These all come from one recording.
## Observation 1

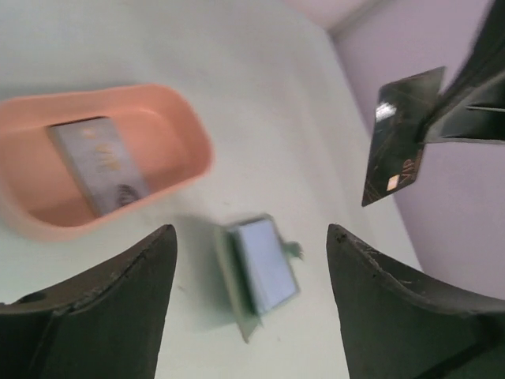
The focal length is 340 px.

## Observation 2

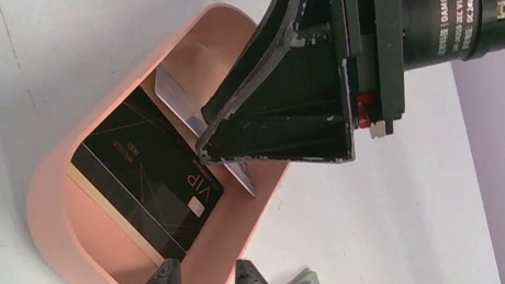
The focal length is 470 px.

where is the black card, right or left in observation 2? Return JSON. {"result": "left"}
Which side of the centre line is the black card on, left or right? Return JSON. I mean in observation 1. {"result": "right"}
